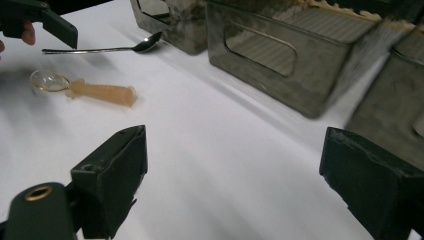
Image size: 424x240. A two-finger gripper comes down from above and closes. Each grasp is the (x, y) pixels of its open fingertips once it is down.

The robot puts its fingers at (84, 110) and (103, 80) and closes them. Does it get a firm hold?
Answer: Yes

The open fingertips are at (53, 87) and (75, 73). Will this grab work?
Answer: No

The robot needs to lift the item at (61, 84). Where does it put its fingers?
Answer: [[74, 108], [107, 80]]

